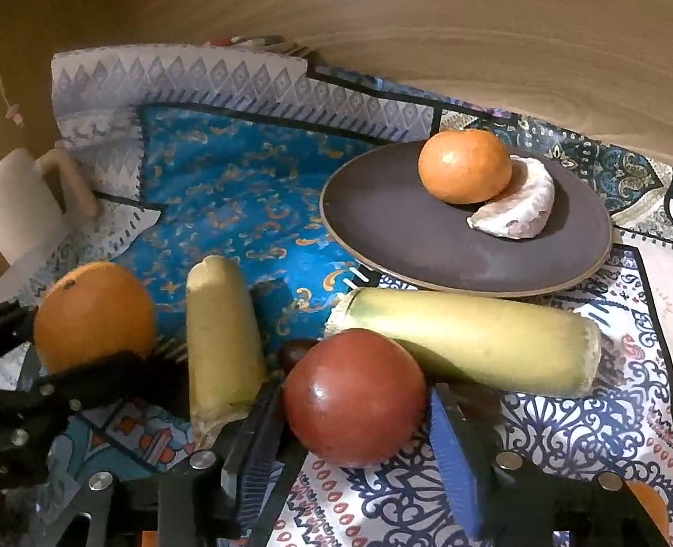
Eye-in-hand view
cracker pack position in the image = Cracker pack not visible
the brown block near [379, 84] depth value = Not found
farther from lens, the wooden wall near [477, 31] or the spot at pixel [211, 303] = The wooden wall near [477, 31]
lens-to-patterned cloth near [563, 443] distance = 10.3 centimeters
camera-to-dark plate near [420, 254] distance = 19.2 centimeters
